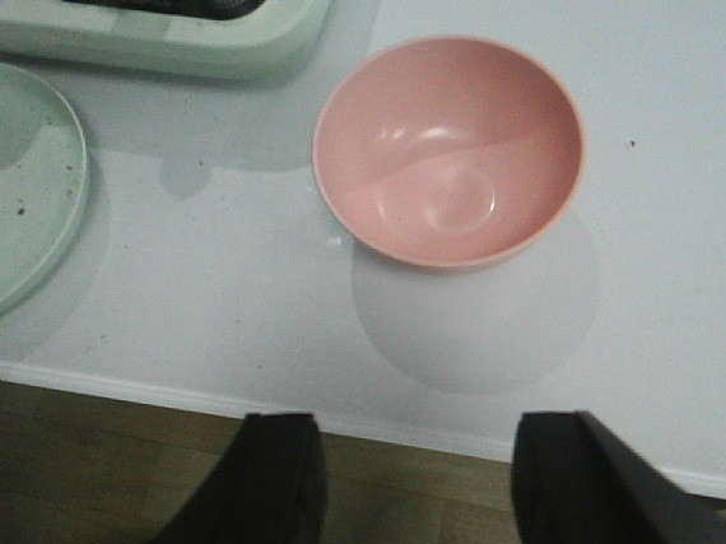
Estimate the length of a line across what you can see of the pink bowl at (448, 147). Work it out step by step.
Real size ~ 12.9 cm
Opposite edges: (368, 60), (527, 241)
Size in pixels = sqrt((527 - 368)**2 + (241 - 60)**2) = 241 px
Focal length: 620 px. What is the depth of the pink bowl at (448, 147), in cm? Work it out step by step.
Distance from the camera = focal length * real size / size in pixels = 620 * 12.9 / 241 = 33.2 cm
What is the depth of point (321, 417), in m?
0.316
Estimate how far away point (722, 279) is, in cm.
33.5
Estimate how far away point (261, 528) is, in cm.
8.0
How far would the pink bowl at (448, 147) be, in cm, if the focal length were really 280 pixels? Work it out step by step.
Distance from the camera = focal length * real size / size in pixels = 280 * 12.9 / 241 = 15.0 cm
